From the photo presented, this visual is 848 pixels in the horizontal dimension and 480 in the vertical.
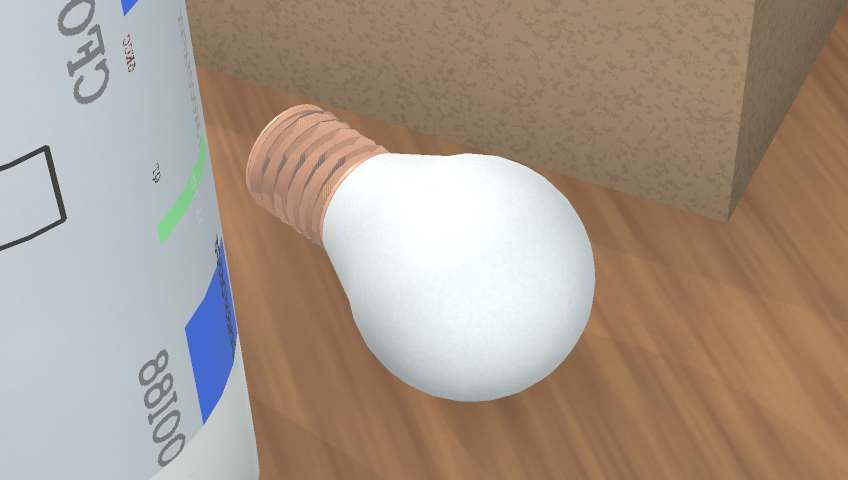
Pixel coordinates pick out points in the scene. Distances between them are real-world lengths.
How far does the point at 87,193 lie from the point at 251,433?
96 mm

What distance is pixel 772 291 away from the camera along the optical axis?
14.14 inches

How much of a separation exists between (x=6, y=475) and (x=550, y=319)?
0.107 m

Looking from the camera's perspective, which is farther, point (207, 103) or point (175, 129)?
point (207, 103)

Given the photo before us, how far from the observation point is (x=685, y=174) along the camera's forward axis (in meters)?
0.372

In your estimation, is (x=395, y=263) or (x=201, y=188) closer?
(x=201, y=188)

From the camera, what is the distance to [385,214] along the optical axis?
0.317 m

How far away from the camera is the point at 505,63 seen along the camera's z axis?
0.376 metres

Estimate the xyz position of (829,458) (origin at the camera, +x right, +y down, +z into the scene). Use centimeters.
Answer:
(8.1, 4.3, 32.5)

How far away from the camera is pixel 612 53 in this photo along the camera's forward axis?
0.360m

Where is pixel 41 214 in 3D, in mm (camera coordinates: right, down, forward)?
(-54, -4, 228)

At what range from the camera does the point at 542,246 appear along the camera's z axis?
0.310m

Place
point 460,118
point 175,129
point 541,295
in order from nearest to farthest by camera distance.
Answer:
point 175,129 < point 541,295 < point 460,118

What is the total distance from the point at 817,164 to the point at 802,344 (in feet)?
0.197

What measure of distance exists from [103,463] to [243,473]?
0.049 m

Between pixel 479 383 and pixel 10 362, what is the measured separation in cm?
10.3

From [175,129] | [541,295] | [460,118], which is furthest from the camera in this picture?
[460,118]

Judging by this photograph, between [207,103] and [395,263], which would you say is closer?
[395,263]

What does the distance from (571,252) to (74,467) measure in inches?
4.14

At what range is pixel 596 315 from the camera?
1.167 ft

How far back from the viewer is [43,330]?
241 mm

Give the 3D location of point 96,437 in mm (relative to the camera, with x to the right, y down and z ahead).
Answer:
(-52, 32, 261)

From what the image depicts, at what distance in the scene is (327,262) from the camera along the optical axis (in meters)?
0.371
